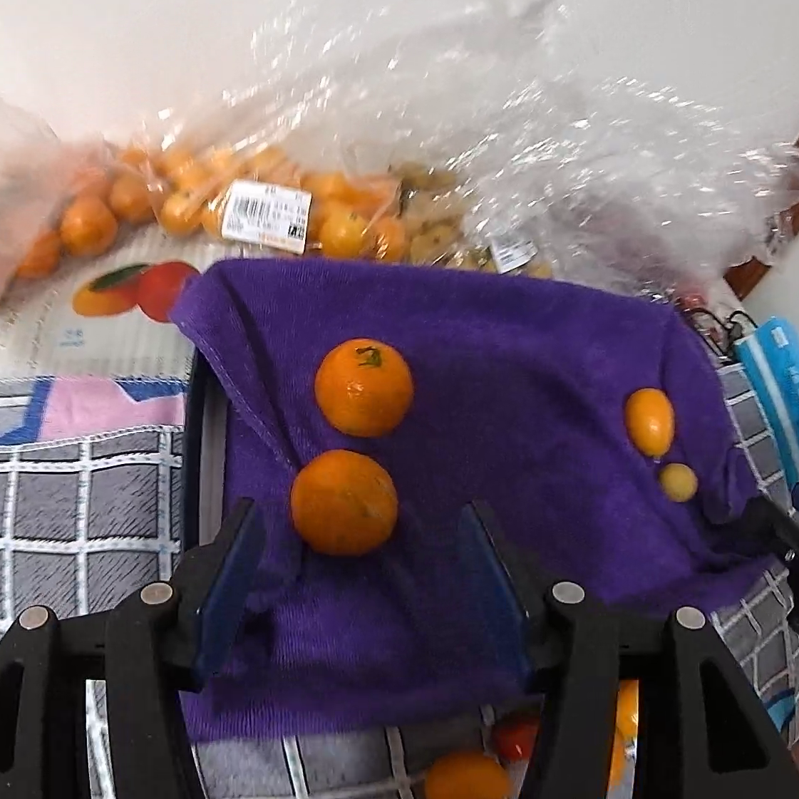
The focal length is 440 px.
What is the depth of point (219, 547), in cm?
8.9
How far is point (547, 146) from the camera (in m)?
0.22
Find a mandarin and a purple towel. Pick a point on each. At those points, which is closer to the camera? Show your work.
Mandarin: at (345, 502), depth: about 15.5 cm
Purple towel: at (512, 344), depth: about 24.9 cm
Depths: 15.5 < 24.9
Closer to the camera: mandarin
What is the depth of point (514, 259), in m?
0.26
